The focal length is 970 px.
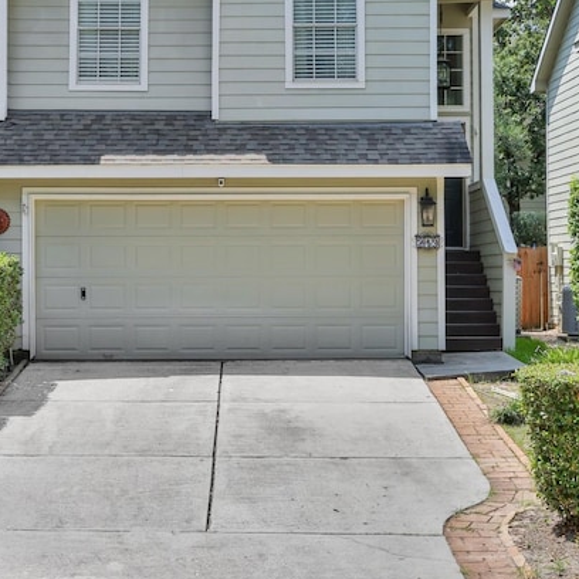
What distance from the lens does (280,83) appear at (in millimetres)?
12613

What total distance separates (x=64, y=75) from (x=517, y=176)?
56.3 feet

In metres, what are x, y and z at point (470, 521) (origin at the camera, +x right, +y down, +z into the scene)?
(1.24, 1.60, 6.89)

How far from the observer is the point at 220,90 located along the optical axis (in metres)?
12.6

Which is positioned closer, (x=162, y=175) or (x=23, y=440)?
(x=23, y=440)

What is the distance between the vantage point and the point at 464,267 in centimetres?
1417

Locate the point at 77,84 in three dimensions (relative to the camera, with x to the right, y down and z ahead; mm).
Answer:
(-2824, -2728, 12642)

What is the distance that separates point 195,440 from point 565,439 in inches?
138

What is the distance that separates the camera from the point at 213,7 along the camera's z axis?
12.5 metres

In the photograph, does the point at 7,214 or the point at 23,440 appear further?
the point at 7,214

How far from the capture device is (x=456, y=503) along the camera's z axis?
7.26 metres

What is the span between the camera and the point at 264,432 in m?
9.00

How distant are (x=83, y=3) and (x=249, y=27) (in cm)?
227

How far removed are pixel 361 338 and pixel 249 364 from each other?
154 centimetres

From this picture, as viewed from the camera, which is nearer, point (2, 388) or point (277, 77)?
point (2, 388)

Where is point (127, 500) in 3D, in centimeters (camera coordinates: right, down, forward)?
(-119, 153, 713)

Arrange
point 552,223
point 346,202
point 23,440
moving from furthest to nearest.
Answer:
point 552,223
point 346,202
point 23,440

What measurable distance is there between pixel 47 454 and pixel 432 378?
16.2 ft

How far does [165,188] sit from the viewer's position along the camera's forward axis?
40.3ft

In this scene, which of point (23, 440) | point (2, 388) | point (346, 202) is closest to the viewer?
point (23, 440)

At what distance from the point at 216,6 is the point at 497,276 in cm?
523

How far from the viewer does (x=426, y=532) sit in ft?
21.8

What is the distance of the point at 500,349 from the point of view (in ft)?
42.7
